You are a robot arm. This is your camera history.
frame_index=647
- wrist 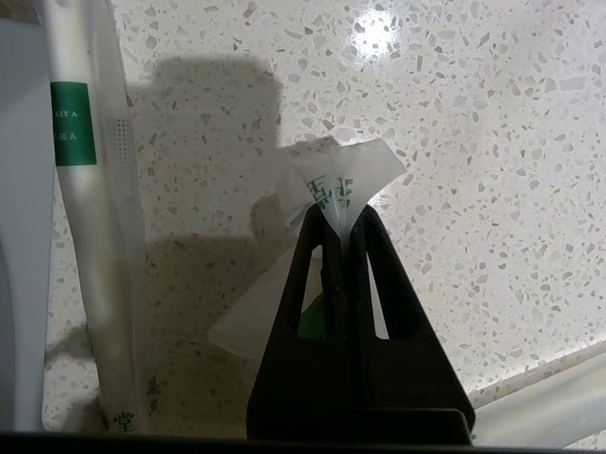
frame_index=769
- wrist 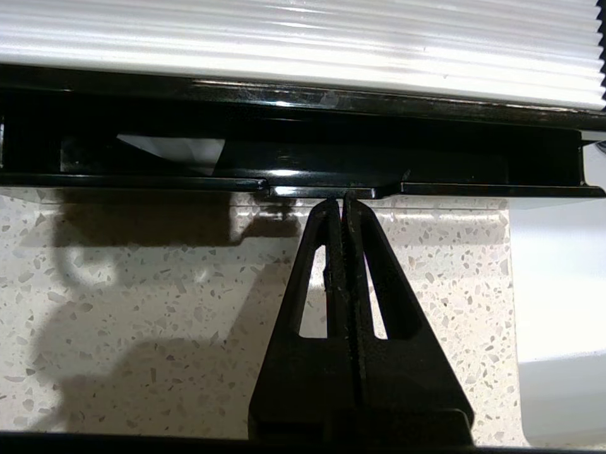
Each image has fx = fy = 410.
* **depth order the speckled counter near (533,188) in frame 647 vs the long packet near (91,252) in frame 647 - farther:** The speckled counter.
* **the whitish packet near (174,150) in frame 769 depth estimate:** 16.6 cm.
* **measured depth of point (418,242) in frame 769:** 19.8 cm.
